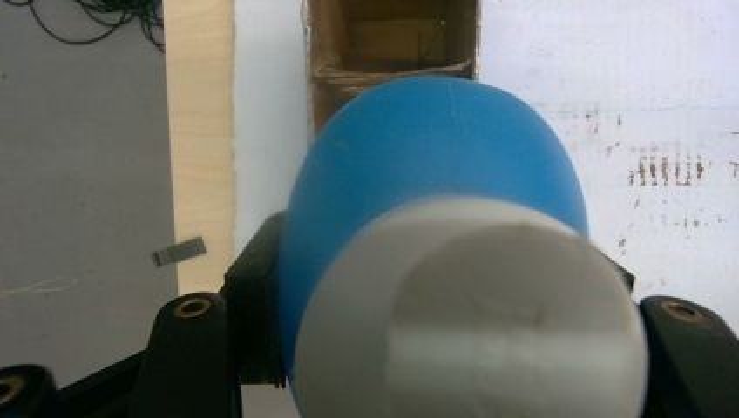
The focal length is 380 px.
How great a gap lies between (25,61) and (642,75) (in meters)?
1.50

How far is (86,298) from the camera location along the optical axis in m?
1.15

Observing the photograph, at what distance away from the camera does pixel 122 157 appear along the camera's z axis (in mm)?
1096

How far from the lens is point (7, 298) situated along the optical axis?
3.815 ft

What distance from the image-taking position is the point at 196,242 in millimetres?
446

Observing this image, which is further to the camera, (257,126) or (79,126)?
(79,126)

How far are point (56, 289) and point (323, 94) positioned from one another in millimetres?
1327

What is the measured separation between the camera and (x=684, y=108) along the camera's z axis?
1.234 ft

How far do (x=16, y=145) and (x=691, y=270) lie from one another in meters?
1.59

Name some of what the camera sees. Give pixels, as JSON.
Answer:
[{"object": "white cap", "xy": [471, 314]}, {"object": "bottle", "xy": [436, 164]}]

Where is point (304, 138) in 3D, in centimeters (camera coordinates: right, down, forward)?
(-7.1, -7.7, 40.9)

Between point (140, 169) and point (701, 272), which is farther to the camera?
point (140, 169)

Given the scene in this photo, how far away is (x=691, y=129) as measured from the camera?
0.38 meters

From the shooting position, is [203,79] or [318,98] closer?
[318,98]

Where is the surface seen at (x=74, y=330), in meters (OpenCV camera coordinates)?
(-0.914, 0.373, 1.159)

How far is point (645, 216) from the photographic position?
38.9 cm

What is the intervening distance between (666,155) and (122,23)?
4.278 feet

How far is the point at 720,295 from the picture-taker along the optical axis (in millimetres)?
391
